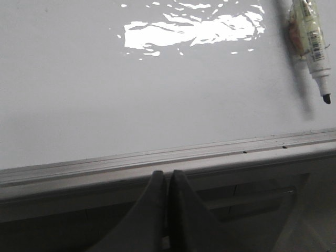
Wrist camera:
Question: What is the marker pen at (312, 39)'s position relative to the fingertips, in the tool frame?
Answer: Right by 12.1 centimetres, up by 5.5 centimetres and forward by 12.6 centimetres.

